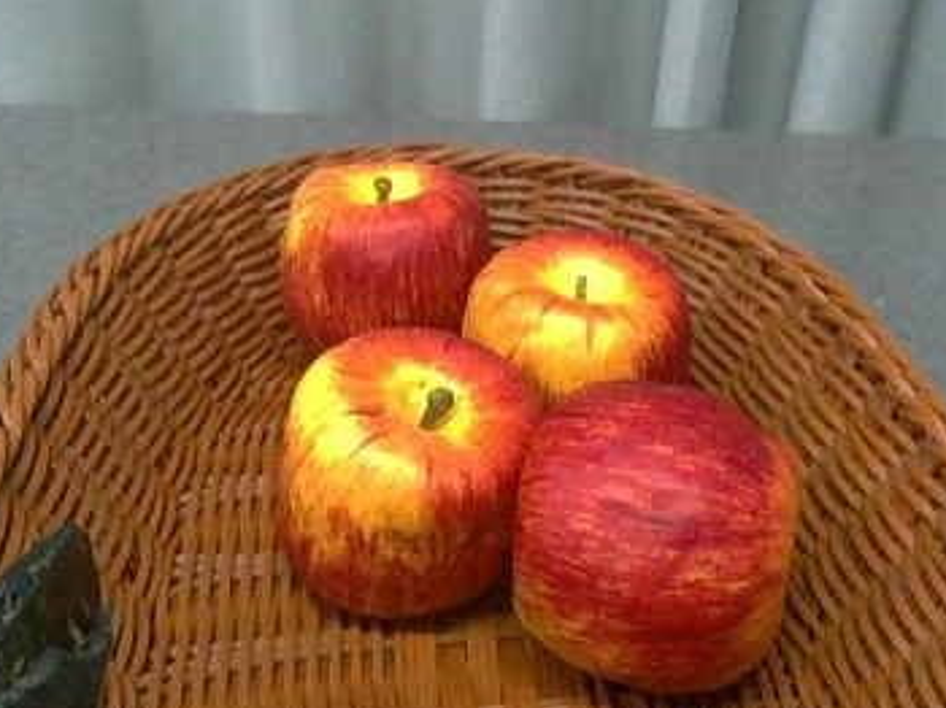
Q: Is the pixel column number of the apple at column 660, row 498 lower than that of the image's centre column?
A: no
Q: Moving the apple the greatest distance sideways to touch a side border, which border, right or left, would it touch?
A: left
